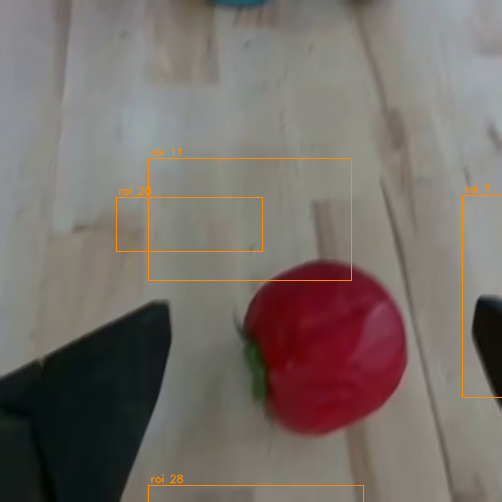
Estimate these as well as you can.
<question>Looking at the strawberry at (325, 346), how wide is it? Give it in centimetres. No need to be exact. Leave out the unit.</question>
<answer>6</answer>
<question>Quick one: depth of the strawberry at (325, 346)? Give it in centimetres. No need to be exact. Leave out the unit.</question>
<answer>16</answer>
